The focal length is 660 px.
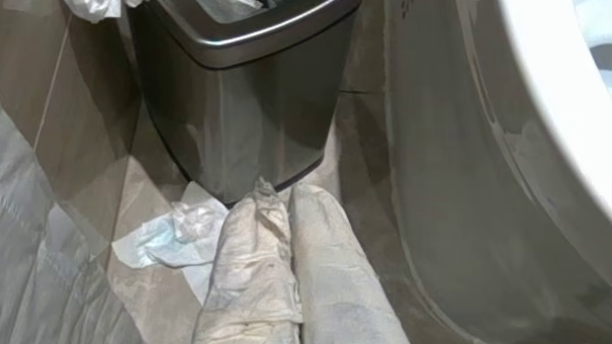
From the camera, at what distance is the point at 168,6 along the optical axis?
0.570m

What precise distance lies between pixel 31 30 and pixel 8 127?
307 millimetres

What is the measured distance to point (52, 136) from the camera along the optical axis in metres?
0.554

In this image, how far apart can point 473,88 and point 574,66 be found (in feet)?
0.396

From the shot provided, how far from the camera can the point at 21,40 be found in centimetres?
48.9

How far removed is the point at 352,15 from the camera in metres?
0.621

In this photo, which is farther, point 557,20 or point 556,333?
point 556,333

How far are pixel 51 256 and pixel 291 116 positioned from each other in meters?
0.431

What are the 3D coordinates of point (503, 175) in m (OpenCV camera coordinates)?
(0.156, 0.004, 0.555)

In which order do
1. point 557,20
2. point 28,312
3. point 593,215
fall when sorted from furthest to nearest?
1. point 557,20
2. point 593,215
3. point 28,312

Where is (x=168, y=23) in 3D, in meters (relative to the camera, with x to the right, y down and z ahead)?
(-0.122, -0.129, 0.575)

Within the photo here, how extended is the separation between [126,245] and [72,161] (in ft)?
0.642

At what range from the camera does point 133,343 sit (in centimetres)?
46.4

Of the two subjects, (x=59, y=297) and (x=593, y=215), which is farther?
(x=593, y=215)

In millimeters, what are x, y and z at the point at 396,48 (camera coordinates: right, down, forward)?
(110, -157, 883)

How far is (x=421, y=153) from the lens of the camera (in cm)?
74.3

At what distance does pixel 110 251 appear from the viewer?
2.555 feet

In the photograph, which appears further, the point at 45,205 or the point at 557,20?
the point at 557,20

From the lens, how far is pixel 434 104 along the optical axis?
0.710 meters

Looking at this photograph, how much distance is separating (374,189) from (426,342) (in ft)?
0.682

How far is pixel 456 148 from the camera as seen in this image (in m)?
0.647

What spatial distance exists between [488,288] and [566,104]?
341mm

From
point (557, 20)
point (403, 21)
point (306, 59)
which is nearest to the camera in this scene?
point (557, 20)
